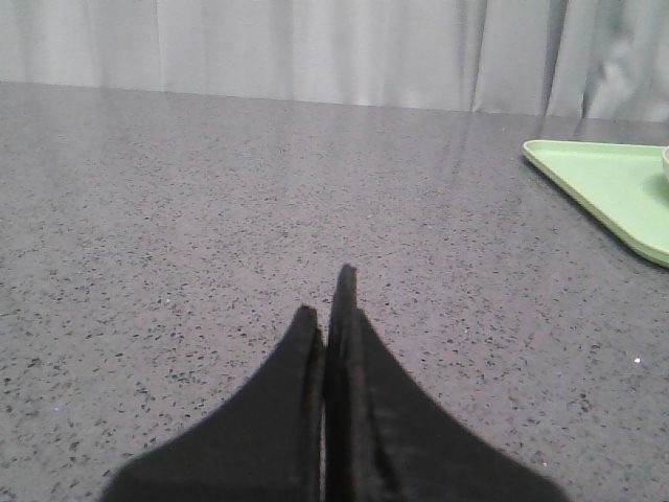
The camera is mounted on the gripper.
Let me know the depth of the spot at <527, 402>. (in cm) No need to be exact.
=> 22
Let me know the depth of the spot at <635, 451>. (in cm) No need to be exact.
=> 20
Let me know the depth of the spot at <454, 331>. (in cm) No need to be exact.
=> 26
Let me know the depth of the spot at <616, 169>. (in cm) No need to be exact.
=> 52
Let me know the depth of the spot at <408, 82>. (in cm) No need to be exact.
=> 74
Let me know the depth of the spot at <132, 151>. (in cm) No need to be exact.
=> 48
